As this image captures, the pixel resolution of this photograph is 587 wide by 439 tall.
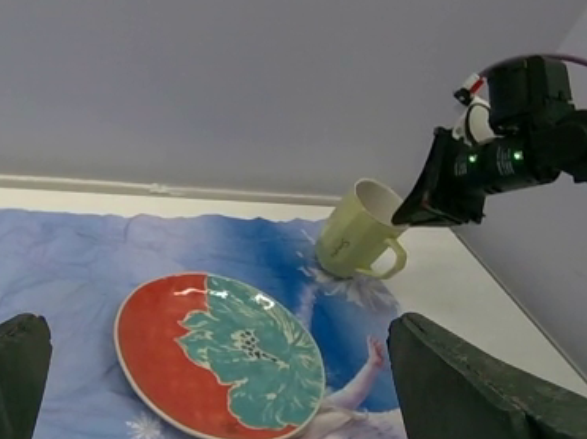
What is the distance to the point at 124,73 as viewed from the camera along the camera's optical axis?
2.322 ft

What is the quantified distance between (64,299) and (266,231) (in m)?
0.303

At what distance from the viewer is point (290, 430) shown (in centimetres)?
54.9

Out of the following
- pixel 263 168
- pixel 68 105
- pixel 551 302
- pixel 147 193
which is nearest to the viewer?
pixel 68 105

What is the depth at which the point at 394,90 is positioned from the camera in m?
0.900

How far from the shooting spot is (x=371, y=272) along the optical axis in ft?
2.687

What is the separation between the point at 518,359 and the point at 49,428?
0.600 metres

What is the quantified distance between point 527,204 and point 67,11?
730 millimetres

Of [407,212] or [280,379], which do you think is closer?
[280,379]

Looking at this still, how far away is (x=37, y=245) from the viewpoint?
0.626m

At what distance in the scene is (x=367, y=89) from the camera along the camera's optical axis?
876mm

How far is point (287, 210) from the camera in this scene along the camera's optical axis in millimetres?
890

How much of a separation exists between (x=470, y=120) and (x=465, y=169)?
0.076 m

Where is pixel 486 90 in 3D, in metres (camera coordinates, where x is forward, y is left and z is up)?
(0.712, -0.212, 0.142)

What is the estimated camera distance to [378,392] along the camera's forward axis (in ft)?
2.154

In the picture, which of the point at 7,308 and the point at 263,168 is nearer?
the point at 7,308

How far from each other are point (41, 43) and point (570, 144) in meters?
0.526

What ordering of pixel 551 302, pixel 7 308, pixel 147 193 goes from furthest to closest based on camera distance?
1. pixel 551 302
2. pixel 147 193
3. pixel 7 308

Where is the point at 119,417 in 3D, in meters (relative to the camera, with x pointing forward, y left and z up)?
(0.504, 0.147, -0.168)

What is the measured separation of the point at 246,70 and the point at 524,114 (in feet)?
1.114

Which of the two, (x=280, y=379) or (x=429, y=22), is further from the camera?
(x=429, y=22)

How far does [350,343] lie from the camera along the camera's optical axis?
70.1 centimetres

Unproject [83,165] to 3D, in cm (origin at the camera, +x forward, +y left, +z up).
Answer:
(76.1, 26.4, 6.8)
